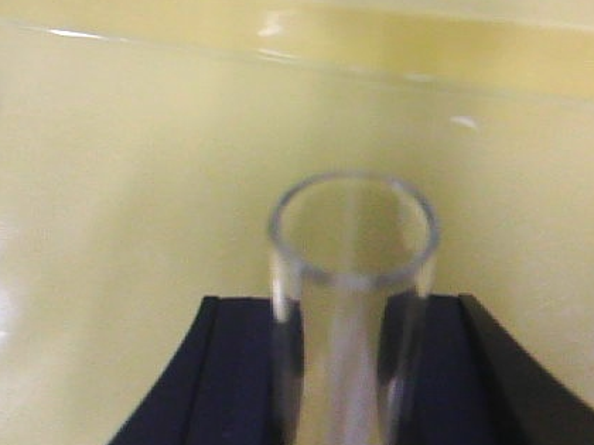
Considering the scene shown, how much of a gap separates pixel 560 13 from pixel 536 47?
1.1 cm

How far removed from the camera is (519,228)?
204 mm

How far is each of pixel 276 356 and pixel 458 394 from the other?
0.081 ft

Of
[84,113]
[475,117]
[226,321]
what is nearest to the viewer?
[226,321]

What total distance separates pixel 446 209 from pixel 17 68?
17.3cm

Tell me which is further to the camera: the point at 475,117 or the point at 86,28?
the point at 86,28

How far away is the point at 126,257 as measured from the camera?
0.795 ft

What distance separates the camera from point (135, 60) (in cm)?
25.7

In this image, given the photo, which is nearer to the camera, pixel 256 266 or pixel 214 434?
pixel 214 434

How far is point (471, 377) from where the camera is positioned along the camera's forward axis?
9.6 cm

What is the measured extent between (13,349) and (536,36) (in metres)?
0.195

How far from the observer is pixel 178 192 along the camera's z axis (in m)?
0.242

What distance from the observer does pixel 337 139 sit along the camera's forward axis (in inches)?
8.94

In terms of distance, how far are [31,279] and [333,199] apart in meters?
0.173

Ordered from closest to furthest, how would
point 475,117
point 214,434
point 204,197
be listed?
point 214,434 → point 475,117 → point 204,197

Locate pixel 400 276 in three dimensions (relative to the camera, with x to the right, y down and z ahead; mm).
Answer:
(14, 7, 95)

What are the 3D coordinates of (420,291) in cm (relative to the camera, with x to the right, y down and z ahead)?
(1.7, 1.0, 9.8)

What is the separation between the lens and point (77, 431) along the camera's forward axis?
0.767 ft

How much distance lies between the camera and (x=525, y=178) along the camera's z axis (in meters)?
0.206

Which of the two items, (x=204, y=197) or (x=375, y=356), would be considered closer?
(x=375, y=356)

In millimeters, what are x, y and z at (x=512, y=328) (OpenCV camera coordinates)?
(61, 30, 200)

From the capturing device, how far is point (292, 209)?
0.358ft

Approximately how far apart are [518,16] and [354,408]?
0.128m
